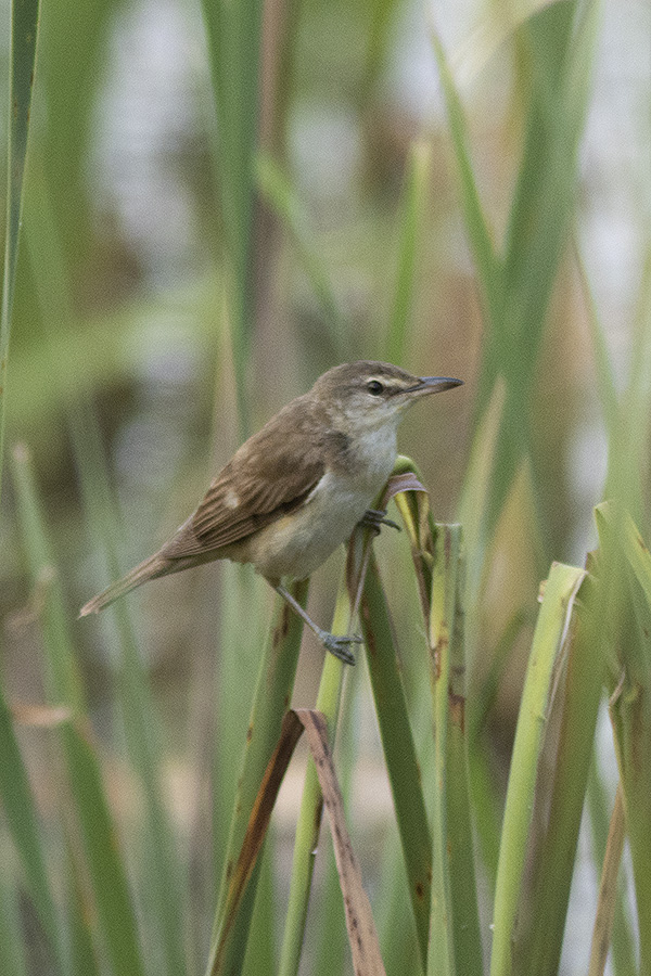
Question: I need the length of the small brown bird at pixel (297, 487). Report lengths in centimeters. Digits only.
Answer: 18.0

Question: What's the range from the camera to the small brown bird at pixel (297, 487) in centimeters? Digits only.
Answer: 67.3

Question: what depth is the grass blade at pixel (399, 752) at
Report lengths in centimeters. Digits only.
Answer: 51.3

